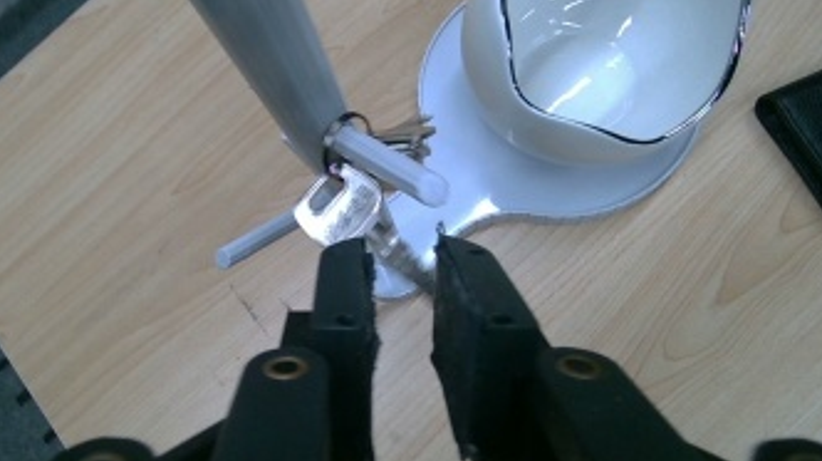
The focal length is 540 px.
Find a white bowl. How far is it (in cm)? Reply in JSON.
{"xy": [602, 35], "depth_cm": 32.4}
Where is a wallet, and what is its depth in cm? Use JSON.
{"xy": [815, 112], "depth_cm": 29.9}
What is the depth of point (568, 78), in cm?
32.5
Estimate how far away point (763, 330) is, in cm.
29.2
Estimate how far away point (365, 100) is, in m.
0.363
